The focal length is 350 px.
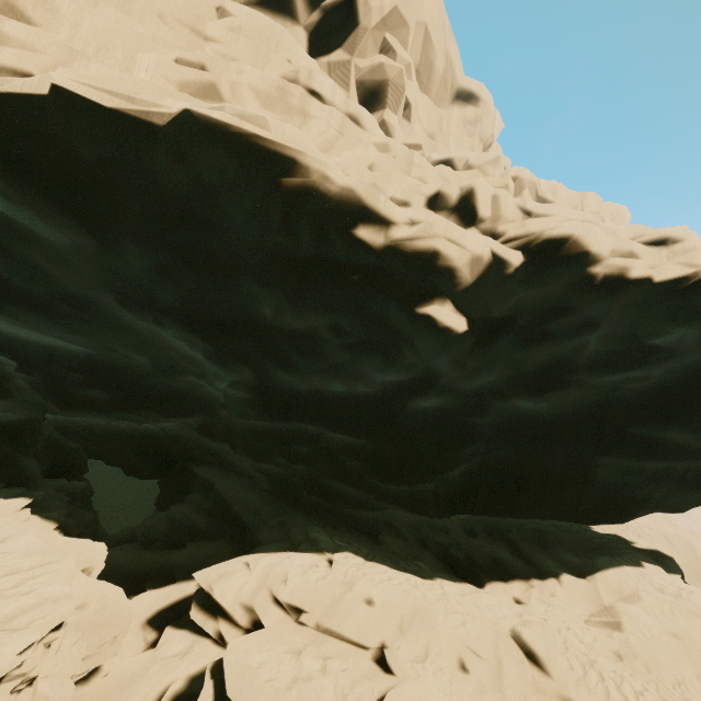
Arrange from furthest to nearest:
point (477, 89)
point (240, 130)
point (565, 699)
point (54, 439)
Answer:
point (477, 89) > point (54, 439) > point (565, 699) > point (240, 130)

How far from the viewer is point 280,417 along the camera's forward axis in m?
9.23

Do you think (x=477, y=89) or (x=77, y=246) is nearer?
(x=77, y=246)

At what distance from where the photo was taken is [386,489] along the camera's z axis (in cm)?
1087

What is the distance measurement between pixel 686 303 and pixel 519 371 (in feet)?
11.5

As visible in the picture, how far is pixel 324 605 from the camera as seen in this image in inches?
271

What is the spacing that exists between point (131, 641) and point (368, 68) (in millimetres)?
22585

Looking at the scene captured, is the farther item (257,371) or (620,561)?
(620,561)

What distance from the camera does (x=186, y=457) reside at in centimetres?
1538

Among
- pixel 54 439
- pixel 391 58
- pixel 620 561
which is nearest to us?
pixel 620 561

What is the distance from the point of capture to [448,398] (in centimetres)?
966

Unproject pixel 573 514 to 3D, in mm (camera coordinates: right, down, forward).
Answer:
(8059, 5920, 12672)

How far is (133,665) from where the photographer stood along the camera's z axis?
617cm

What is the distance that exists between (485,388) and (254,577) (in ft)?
23.9

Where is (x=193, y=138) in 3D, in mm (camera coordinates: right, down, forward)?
(-2337, -3151, 5211)

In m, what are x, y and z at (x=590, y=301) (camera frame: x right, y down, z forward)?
(5.02, -1.02, 7.32)

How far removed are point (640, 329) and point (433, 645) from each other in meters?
7.87

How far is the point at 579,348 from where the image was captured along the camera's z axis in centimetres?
860

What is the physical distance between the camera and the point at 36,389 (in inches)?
436

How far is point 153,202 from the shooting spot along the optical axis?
589cm

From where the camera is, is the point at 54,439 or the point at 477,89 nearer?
the point at 54,439

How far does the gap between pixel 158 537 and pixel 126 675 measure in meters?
5.24

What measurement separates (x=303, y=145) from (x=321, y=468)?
9.24 metres
